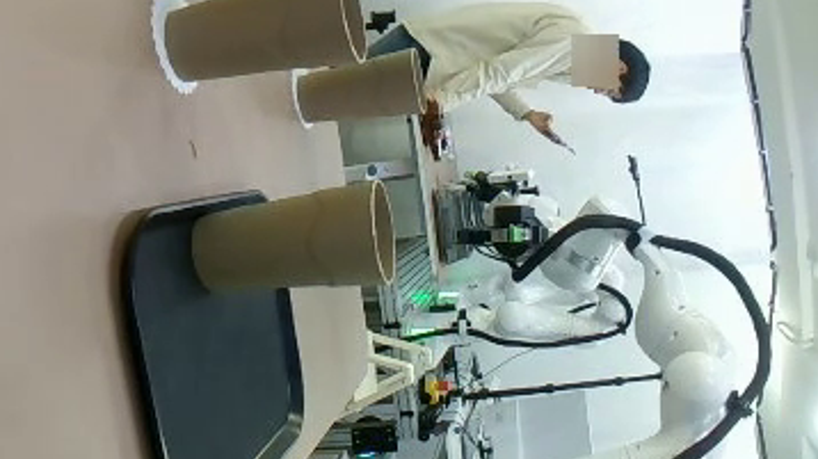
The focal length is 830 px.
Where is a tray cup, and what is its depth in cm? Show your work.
Location: (293, 236)
Edges: (192, 240), (393, 233)
Size in the image = √((393 − 192)² + (240 − 233)²) = 201 px
Actual size ≈ 16.7 cm
Distance from the camera = focal length × actual size / size in the image = 830 × 16.7 / 201 = 69.0 cm
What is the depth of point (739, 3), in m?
3.006
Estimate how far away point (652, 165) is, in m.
3.312
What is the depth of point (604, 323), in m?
2.520
